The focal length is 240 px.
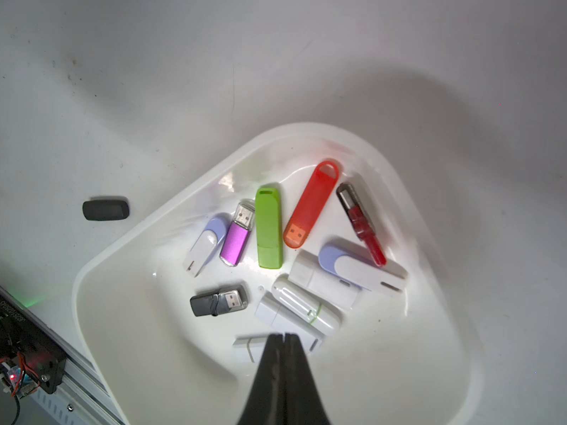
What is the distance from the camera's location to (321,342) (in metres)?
0.196

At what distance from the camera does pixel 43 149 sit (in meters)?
0.243

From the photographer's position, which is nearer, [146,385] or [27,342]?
[146,385]

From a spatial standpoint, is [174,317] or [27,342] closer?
[174,317]

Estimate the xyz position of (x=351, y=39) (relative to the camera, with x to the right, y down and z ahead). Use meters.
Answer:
(0.043, -0.102, 0.151)

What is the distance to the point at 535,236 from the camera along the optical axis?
5.72 inches

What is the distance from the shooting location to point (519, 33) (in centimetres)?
13.0

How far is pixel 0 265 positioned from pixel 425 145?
0.494 m

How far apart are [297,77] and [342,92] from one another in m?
0.032

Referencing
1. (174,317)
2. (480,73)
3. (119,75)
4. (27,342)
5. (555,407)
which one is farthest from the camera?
(27,342)

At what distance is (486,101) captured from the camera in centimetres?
13.9

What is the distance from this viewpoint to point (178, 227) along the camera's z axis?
0.212m

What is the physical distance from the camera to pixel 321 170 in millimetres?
162

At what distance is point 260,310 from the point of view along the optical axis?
20.2 cm

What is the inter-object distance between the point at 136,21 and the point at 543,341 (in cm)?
35.8

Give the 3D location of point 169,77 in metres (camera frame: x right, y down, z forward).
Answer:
(-0.092, -0.101, 0.189)

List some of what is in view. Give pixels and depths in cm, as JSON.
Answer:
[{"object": "white drives", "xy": [307, 309], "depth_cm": 19.0}]

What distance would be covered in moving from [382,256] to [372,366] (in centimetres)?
8.8
